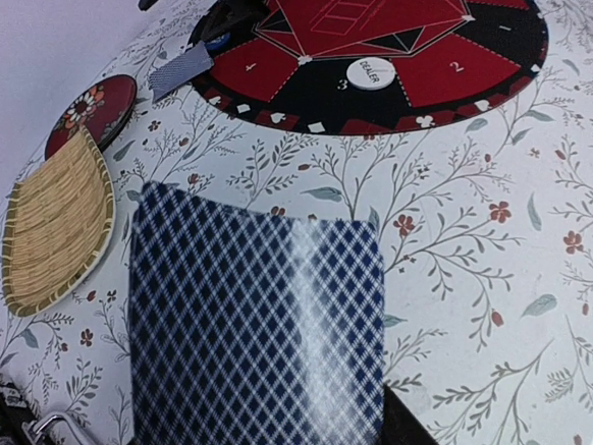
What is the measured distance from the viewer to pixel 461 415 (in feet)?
0.558

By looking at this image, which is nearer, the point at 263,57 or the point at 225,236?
the point at 225,236

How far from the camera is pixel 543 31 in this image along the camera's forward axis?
0.295 meters

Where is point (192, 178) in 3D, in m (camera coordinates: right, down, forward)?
(-0.094, -0.040, 0.303)

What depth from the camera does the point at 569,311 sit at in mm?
178

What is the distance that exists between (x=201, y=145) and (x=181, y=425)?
0.969 feet

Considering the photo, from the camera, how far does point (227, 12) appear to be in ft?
1.168

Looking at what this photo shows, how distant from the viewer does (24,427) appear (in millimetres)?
195

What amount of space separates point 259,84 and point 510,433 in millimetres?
368

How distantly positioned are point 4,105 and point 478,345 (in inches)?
23.74

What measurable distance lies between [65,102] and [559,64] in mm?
664

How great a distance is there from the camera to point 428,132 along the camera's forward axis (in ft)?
0.873

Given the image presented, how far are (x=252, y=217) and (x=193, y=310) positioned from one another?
0.077 feet

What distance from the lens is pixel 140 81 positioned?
0.414m

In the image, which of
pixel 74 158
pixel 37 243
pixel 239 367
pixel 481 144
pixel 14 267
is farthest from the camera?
pixel 74 158

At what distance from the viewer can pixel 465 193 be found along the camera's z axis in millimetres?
234

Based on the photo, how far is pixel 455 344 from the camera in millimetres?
191

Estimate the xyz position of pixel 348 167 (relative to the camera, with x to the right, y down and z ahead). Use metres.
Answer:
(0.041, -0.043, 0.269)

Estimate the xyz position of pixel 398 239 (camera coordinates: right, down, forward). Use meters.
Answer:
(0.070, 0.012, 0.232)

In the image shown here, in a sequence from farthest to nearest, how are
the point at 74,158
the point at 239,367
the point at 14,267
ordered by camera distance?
1. the point at 74,158
2. the point at 14,267
3. the point at 239,367

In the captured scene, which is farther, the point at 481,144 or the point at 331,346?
the point at 481,144

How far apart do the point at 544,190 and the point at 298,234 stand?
0.237 meters
